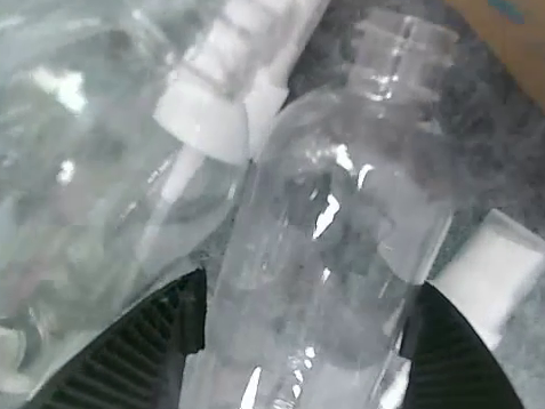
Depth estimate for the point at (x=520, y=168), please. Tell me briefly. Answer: Close to 136 millimetres.
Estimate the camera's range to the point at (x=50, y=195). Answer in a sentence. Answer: I'd estimate 133 millimetres.
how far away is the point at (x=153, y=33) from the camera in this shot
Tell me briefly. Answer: Approximately 122 millimetres.
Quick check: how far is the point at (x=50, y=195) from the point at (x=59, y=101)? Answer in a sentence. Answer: That's roughly 25 millimetres.
